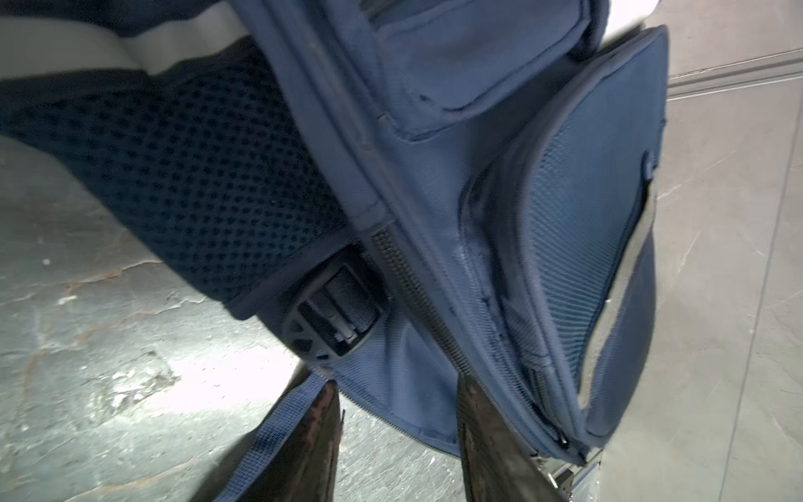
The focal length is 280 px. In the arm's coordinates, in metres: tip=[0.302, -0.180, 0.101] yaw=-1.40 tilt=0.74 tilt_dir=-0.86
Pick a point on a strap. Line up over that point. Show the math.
Strap: pixel (288, 412)
Going straight down, the gripper lands at: (304, 321)
Error right in the image ~ -0.010 m
Error up in the image ~ -0.048 m
Image right, in the arm's axes = (cos(yaw), sin(yaw)) = (cos(-1.40), sin(-1.40)) = (0.170, -0.985)
Image up, in the arm's axes = (-sin(yaw), cos(yaw)) = (0.985, 0.170)
Move = error right * image right + error up * image up = -0.010 * (0.170, -0.985) + (-0.048) * (0.985, 0.170) = (-0.049, 0.002) m
Target = tip + move = (0.302, -0.180) + (-0.049, 0.002) = (0.253, -0.178) m
Length of the move = sqrt((-0.049)**2 + 0.002**2) = 0.049 m
Lined up already (within 0.02 m)? 0.049 >= 0.02, so no
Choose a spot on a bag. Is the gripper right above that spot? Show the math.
Bag: pixel (458, 182)
Going straight down, the gripper lands at: (304, 321)
Error right in the image ~ 0.026 m
Error up in the image ~ 0.070 m
Image right, in the arm's axes = (cos(yaw), sin(yaw)) = (cos(-1.40), sin(-1.40)) = (0.170, -0.985)
Image up, in the arm's axes = (-sin(yaw), cos(yaw)) = (0.985, 0.170)
Move = error right * image right + error up * image up = 0.026 * (0.170, -0.985) + 0.070 * (0.985, 0.170) = (0.073, -0.014) m
Target = tip + move = (0.302, -0.180) + (0.073, -0.014) = (0.375, -0.194) m
Length of the move = sqrt(0.073**2 + (-0.014)**2) = 0.074 m
Lined up (within 0.02 m)? 0.074 >= 0.02, so no
